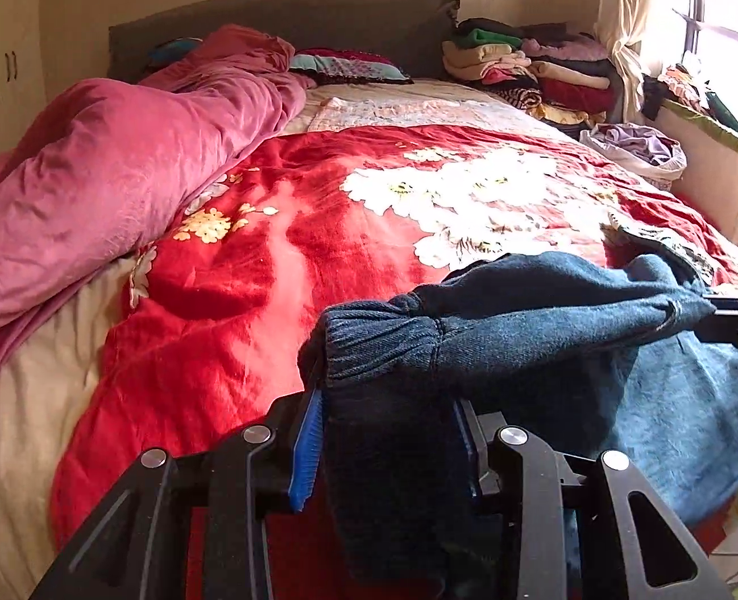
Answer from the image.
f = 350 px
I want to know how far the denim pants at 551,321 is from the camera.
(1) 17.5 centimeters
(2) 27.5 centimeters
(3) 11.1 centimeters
3
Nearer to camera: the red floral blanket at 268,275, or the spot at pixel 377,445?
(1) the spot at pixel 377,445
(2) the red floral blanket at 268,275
1
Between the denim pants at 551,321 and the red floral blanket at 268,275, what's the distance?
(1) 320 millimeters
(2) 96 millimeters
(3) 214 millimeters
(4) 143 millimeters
3
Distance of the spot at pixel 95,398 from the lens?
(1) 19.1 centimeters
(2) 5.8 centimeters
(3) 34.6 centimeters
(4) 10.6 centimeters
1
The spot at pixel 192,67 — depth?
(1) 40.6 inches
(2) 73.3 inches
1
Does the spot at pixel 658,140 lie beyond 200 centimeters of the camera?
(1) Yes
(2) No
2
